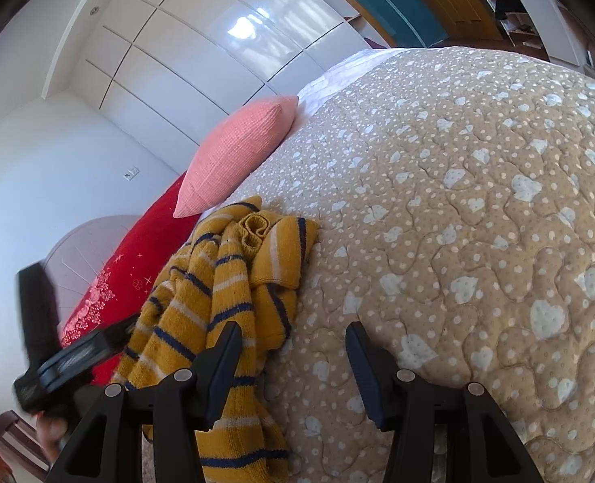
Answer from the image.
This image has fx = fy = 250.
<question>The surface at (106, 176) vs the surface at (286, 300), which is nearer the lens?</question>
<answer>the surface at (286, 300)</answer>
<question>The surface at (277, 118) vs the surface at (197, 303), which is nearer the lens?</question>
<answer>the surface at (197, 303)</answer>
<question>The surface at (468, 312) vs the surface at (365, 281), which is nearer the lens?</question>
<answer>the surface at (468, 312)</answer>
<question>In three-dimensional space, how far apart are the surface at (106, 176) and the surface at (365, 281)?</question>
<answer>approximately 2184 mm</answer>
<question>dist the surface at (286, 300) to the surface at (411, 361)?</question>
<answer>approximately 143 mm</answer>
